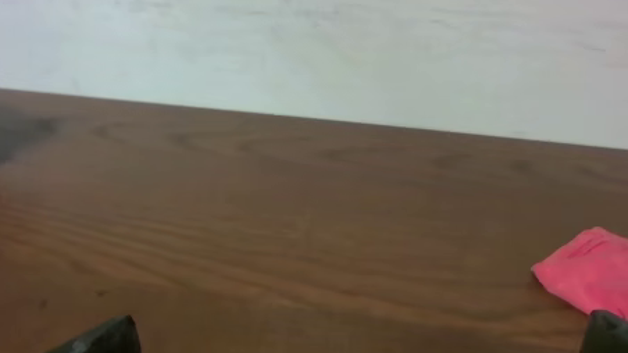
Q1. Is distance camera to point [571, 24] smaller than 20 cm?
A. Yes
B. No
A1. B

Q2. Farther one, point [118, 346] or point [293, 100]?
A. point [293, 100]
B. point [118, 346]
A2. A

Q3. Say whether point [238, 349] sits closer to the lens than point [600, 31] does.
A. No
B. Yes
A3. B

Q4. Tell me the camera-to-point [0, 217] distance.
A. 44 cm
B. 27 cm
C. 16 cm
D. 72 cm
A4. A

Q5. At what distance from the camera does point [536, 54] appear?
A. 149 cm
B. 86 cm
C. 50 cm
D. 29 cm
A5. C

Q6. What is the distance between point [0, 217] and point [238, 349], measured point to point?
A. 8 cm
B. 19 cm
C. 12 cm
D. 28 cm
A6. D

